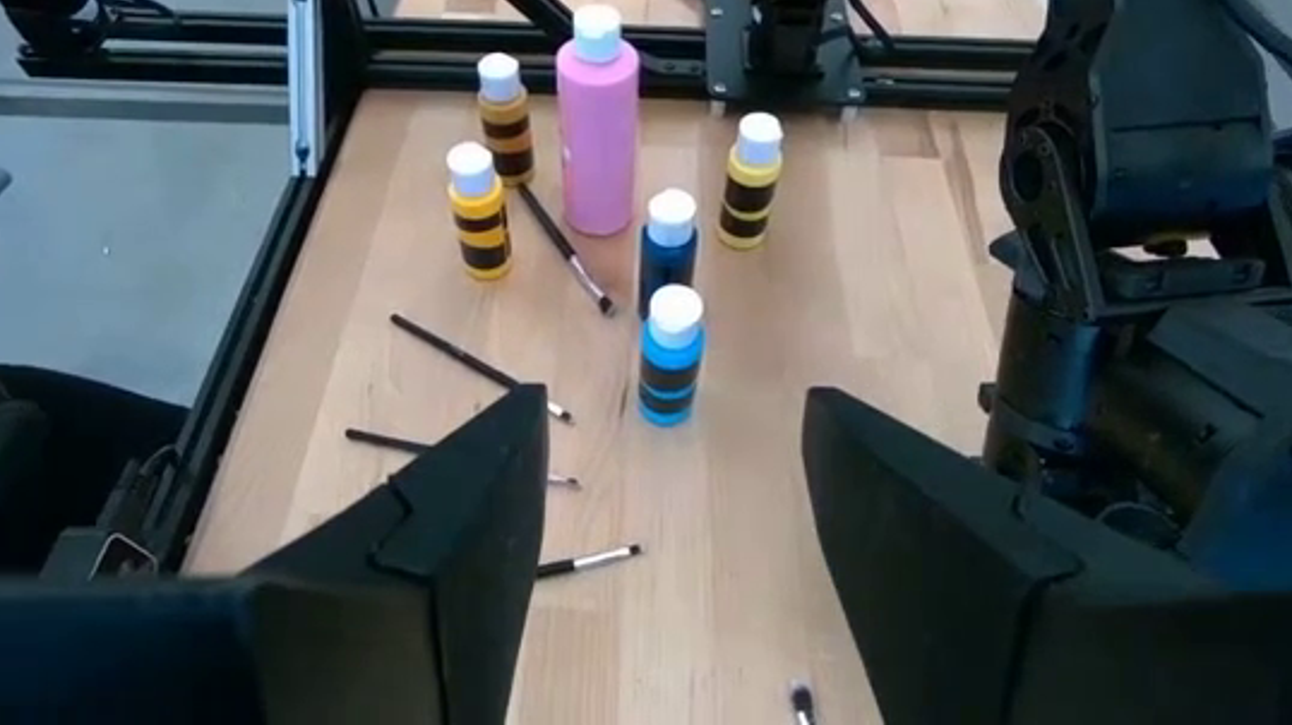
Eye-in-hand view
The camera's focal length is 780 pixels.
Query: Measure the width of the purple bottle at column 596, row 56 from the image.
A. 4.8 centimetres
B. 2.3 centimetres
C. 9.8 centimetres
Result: A
